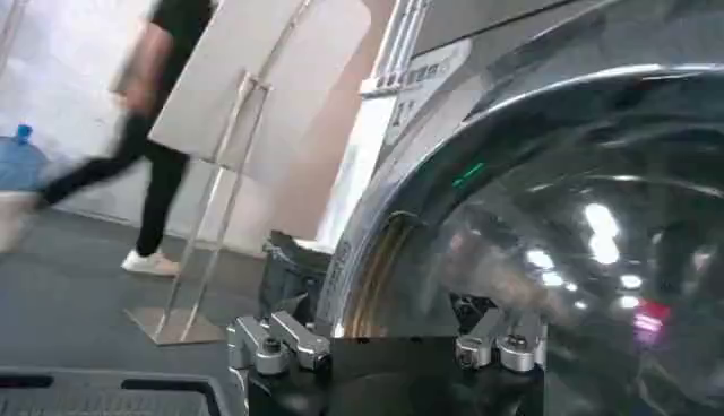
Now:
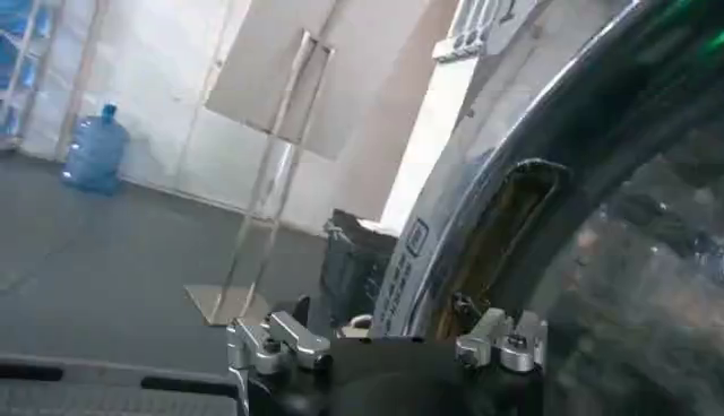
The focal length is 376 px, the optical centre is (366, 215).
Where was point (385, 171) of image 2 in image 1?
[317, 192]
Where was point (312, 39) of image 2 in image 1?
[252, 79]
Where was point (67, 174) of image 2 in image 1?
out of view
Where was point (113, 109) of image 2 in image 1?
[28, 130]
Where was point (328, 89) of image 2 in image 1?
[267, 123]
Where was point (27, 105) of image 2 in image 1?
out of view
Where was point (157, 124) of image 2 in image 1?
[80, 146]
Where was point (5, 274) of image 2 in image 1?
out of view
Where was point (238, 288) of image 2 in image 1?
[181, 309]
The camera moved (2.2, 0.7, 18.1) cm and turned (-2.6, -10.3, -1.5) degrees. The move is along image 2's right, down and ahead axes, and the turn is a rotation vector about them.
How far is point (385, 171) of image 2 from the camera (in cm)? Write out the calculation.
Same point in image 1: (317, 192)
Lens distortion: small
Corrected for the turn = (317, 192) rotated by (2.6, 10.3, 1.5) degrees = (386, 175)
Shift in y = 175 - 171 = 4 px, too small to triangulate
Estimated depth ≈ 305.6 cm
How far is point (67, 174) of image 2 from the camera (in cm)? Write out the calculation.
Same point in image 1: out of view, so can't triangulate
Estimated depth ≈ 222.0 cm
